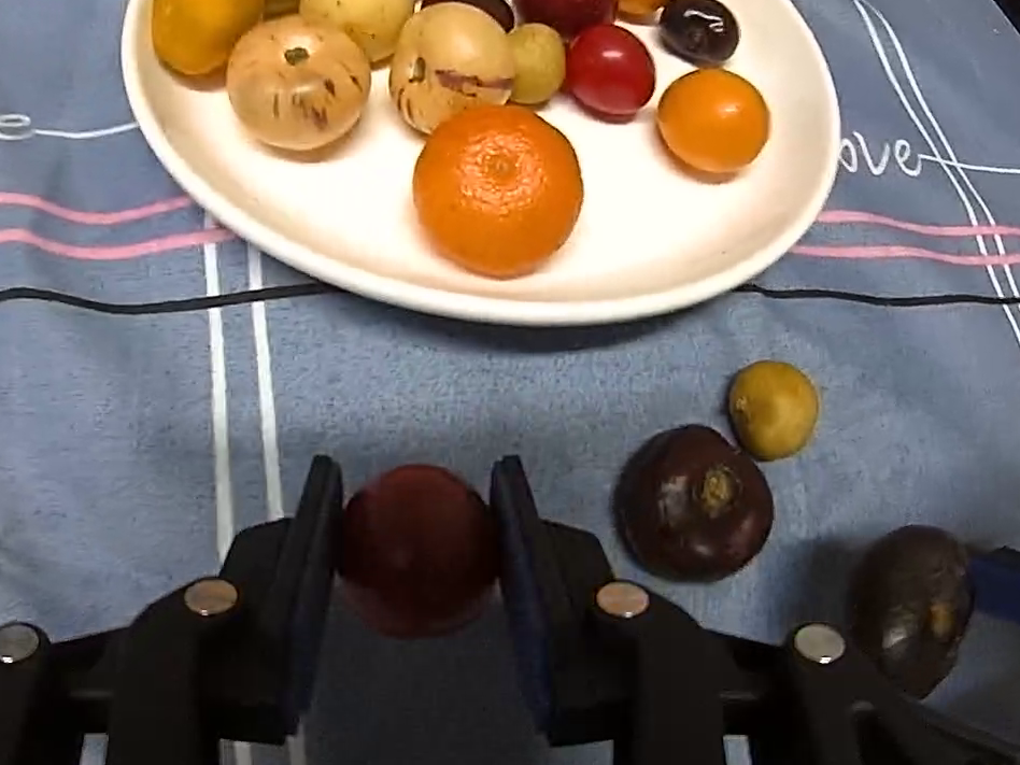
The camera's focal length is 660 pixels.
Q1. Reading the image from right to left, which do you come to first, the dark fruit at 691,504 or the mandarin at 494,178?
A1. the dark fruit

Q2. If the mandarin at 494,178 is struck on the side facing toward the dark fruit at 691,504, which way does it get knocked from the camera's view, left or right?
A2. left

